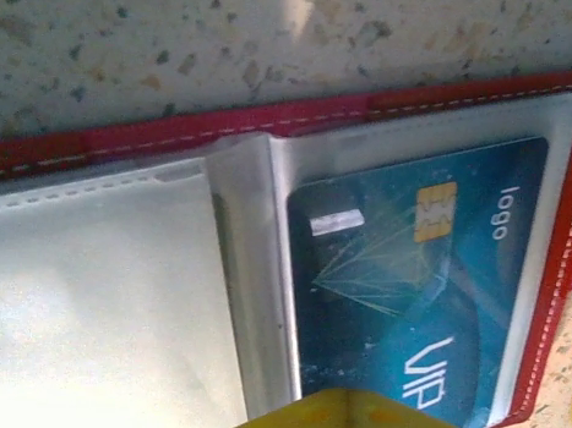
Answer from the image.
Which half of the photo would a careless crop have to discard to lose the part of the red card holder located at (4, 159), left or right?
left
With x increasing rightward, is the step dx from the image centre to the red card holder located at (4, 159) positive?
no
